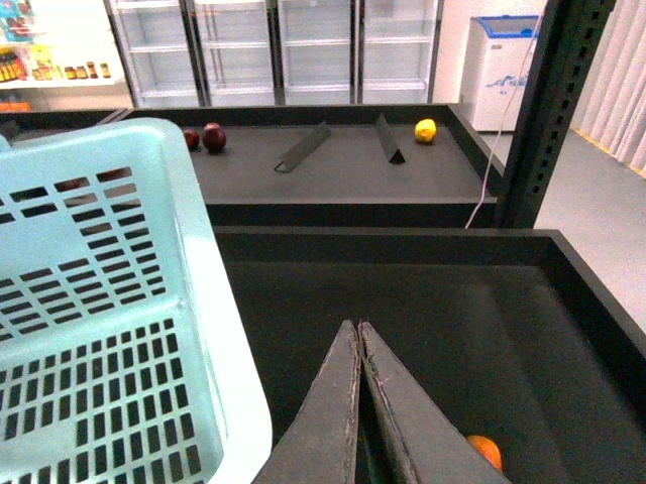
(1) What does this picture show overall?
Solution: A gripper reaches over dark bins holding a few colourful fruit-like items, with a pale perforated basket on the left and shelving in the background.
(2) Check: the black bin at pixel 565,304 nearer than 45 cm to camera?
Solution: No.
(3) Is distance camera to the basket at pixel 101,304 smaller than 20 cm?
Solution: No.
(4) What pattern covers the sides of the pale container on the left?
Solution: It has rows of rectangular slots cut through it.
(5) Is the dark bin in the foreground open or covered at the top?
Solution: Open at the top
